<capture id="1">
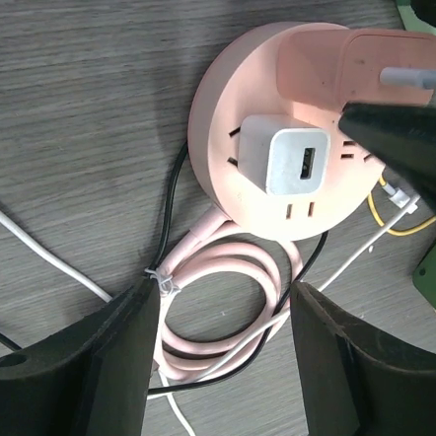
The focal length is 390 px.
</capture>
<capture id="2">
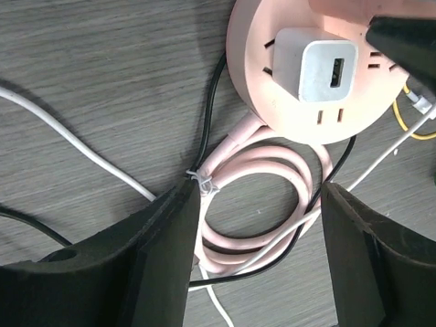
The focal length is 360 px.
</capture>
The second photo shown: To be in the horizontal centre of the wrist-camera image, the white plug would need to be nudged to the left.
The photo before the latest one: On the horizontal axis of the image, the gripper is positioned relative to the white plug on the left.
